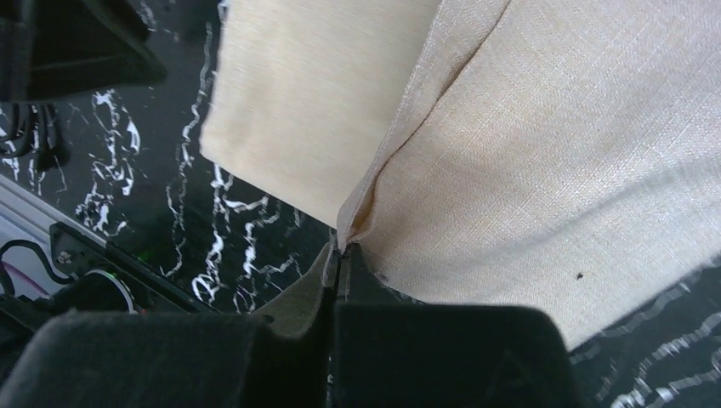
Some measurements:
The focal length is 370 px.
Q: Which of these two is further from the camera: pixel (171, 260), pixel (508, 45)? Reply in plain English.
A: Of pixel (171, 260) and pixel (508, 45), the one with the larger depth is pixel (171, 260).
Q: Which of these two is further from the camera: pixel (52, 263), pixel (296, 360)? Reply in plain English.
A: Of pixel (52, 263) and pixel (296, 360), the one with the larger depth is pixel (52, 263).
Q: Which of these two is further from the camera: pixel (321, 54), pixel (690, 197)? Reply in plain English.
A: Of pixel (321, 54) and pixel (690, 197), the one with the larger depth is pixel (321, 54).
